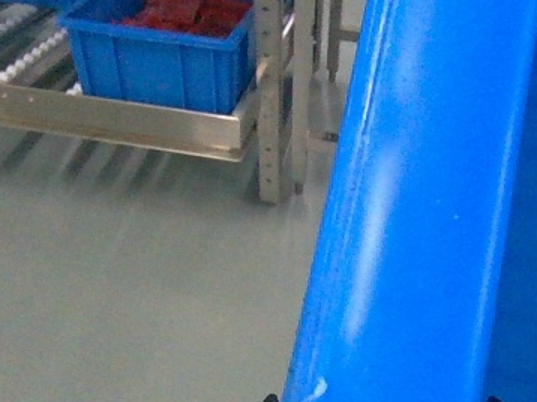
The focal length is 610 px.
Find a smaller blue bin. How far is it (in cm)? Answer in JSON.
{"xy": [123, 62], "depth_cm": 117.2}
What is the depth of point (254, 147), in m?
1.48
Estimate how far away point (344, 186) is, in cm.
6.8
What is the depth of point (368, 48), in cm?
7.0
